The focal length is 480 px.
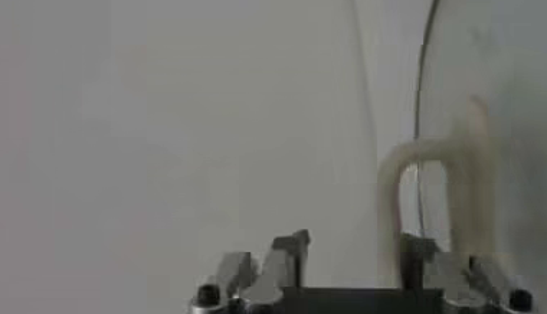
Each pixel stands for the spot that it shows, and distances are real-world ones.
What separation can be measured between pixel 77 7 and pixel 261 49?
19.8cm

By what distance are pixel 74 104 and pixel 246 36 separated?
0.195 meters

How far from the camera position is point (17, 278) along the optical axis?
0.536 m

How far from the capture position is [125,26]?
0.518 m

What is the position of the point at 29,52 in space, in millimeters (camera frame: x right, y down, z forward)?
(-253, -110, 523)

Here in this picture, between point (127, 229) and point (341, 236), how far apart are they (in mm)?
228

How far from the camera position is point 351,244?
1.697ft

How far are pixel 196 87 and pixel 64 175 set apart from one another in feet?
0.543

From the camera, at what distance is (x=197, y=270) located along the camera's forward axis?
527mm

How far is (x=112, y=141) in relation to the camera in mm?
524

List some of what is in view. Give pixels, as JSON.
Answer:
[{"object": "arched handle", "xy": [445, 196]}]

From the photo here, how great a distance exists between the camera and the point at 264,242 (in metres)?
0.522

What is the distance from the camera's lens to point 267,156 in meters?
0.517

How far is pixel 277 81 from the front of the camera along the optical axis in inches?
20.19

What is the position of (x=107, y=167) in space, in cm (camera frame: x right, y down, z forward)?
(-17.3, 1.0, 52.6)
